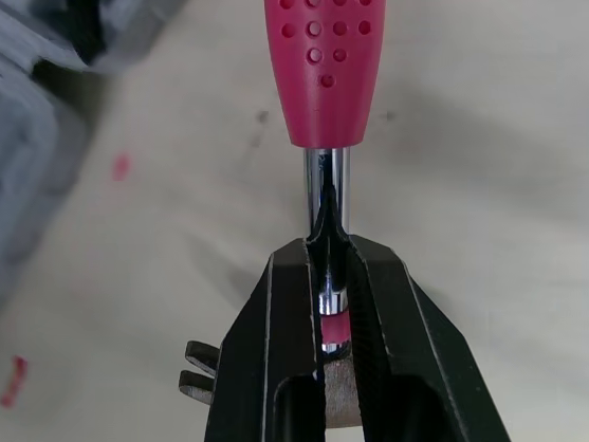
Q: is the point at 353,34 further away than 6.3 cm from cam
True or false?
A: True
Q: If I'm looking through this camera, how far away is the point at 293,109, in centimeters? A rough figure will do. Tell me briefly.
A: Seen from the camera, the point at 293,109 lies at a depth of 9 cm.
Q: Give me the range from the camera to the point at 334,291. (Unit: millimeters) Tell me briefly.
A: The point at 334,291 sits 99 mm from the camera.
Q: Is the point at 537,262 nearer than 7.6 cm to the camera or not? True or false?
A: False
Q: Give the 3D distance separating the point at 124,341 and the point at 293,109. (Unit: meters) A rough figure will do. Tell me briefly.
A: The point at 293,109 lies at a distance from the point at 124,341 of about 0.10 m.
